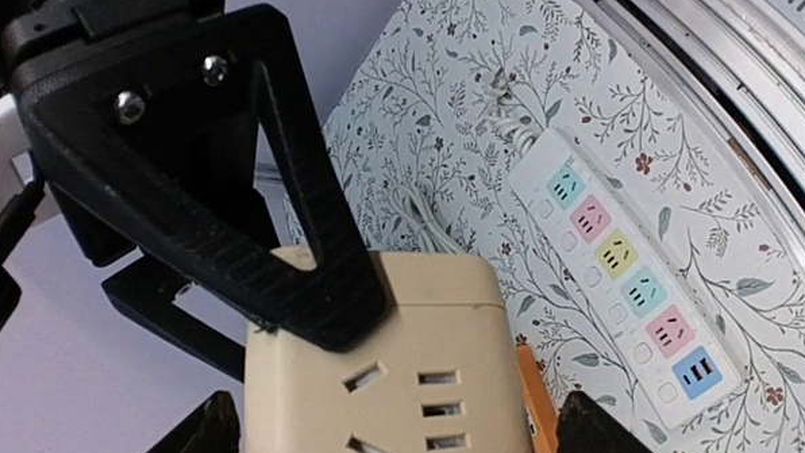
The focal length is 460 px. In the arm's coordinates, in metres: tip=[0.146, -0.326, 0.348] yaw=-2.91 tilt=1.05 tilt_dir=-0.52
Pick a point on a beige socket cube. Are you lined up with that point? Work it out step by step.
Beige socket cube: pixel (405, 423)
Where the gripper would land if lowered vertically: (398, 422)
Gap right in the image ≈ 0.017 m
Gap up in the image ≈ 0.006 m
Image right, in the arm's axes = (cos(yaw), sin(yaw)) = (cos(-2.91), sin(-2.91)) = (-0.973, -0.230)
Image up, in the arm's axes = (-sin(yaw), cos(yaw)) = (0.230, -0.973)
Move = gap right · image right + gap up · image up = 0.017 · (-0.973, -0.230) + 0.006 · (0.230, -0.973) = (-0.015, -0.010) m
New position = tip + move = (0.146, -0.326) + (-0.015, -0.010) = (0.131, -0.336) m
Distance to move = √((-0.015)² + (-0.010)²) = 0.018 m
Lined up (within 0.02 m)? 0.018 < 0.02, so yes
